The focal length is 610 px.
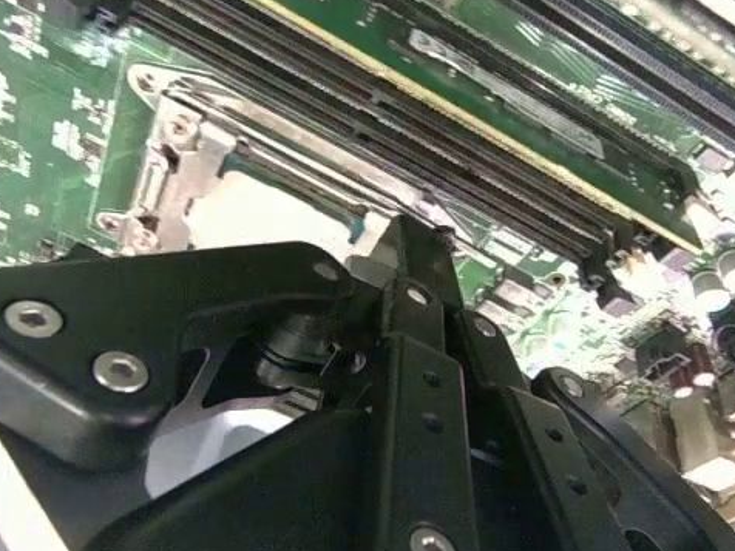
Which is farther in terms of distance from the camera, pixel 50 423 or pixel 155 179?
pixel 155 179

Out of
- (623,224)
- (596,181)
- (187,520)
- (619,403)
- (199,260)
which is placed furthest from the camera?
(619,403)

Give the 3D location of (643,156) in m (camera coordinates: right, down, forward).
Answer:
(0.065, -0.028, 0.143)

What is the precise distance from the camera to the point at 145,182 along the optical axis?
177mm

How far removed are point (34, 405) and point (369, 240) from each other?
0.116 metres

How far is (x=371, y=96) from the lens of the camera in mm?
148

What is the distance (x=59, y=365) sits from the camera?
70 mm

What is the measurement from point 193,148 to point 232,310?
0.085 metres

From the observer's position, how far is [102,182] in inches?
7.37

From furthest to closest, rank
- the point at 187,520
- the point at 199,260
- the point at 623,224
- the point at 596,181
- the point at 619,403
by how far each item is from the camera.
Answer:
the point at 619,403 > the point at 623,224 > the point at 596,181 > the point at 199,260 > the point at 187,520

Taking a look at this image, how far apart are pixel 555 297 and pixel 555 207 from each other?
3.8 cm

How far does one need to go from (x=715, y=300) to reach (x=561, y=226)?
4.7 cm

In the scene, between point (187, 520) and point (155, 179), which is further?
point (155, 179)

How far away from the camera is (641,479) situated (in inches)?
4.02

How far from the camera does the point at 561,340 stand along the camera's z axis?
0.198m

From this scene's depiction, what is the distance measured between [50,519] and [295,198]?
0.115m

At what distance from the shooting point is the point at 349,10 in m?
0.120

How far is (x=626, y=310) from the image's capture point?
0.530ft

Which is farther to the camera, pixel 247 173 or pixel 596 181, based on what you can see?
pixel 247 173

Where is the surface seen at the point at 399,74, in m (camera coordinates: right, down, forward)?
(0.006, -0.037, 0.113)

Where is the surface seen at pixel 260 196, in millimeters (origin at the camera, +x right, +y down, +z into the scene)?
(-30, -22, 170)

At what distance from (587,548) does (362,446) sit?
0.101 ft

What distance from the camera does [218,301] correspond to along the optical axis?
94 mm
